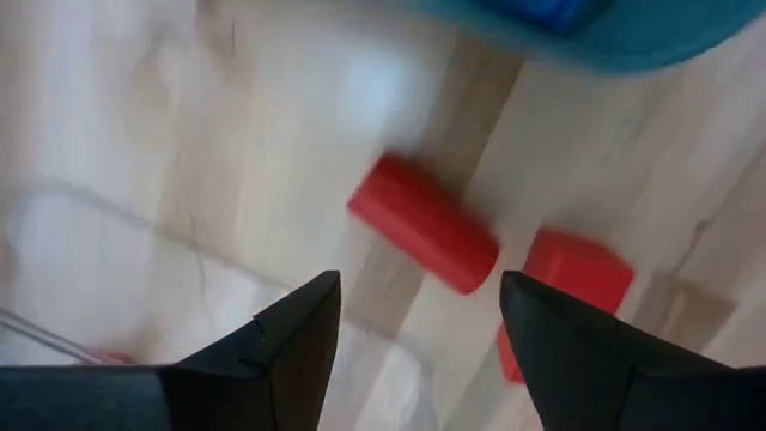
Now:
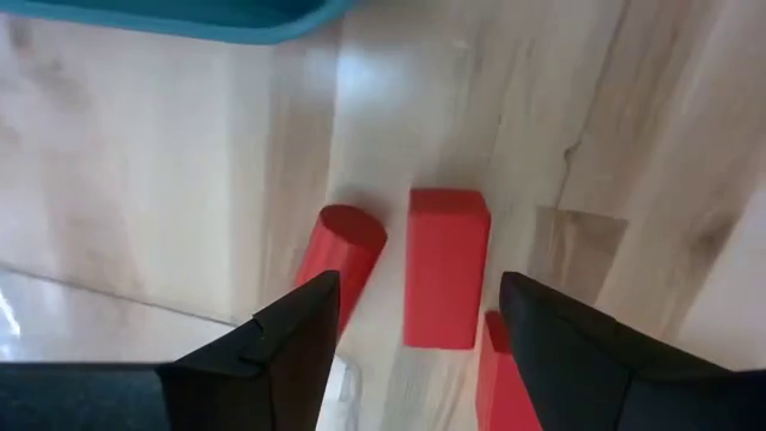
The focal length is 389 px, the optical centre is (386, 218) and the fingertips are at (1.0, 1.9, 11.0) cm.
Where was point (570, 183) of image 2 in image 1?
[695, 254]
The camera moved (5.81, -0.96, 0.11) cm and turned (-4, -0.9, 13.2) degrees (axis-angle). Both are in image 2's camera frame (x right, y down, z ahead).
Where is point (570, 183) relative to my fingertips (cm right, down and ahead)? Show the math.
Match in image 1: (695, 254)
Lens distortion: small
With the camera's turn undone = (695, 254) rotated by (4, 0.9, -13.2) degrees = (703, 154)
Shift in x = 703 - 570 = 133 px
Pixels from centre = 703 - 386 = 317 px
Depth = (focal length · move right - pixels from centre · move ahead) / shift = (389 · 5.81 - 317 · 0.11) / 133 = (2260.09 - 34.87) / 133 = 2225.22 / 133 = 16.7 cm
Right of the camera = (x - centre x) · depth / focal length = (570 - 386) · 16.7 / 389 = 7.9 cm
Down from the camera = (y - centre y) · depth / focal length = (183 - 218) · 16.7 / 389 = -1.5 cm
From the fingertips = (right, down, depth) - fingertips = (7.9, -1.5, 16.7) - (1.0, 1.9, 11.0) = (6.9, -3.4, 5.7) cm
Would closing now pinch that exact spot? no
